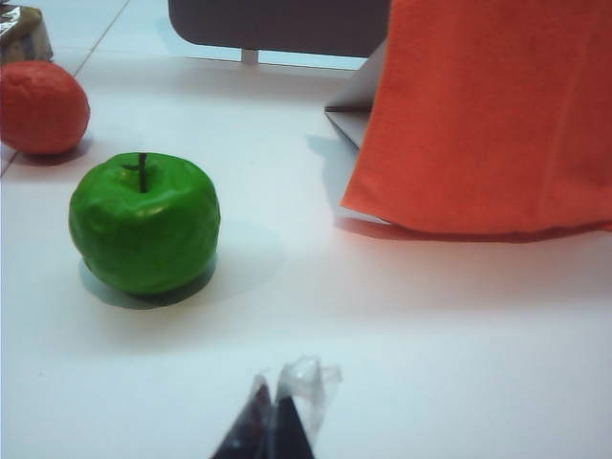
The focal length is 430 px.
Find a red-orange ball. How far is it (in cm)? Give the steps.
Pixel: (43, 100)
Edges: (44, 61), (44, 153)
Apparent size = 153 - 61 = 92 px
Actual size ~ 6.9 cm
Depth = focal length * actual size / apparent size = 430 * 6.9 / 92 = 32.2 cm
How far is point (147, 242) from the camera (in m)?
0.220
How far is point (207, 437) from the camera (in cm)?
19.9
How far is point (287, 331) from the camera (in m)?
0.250
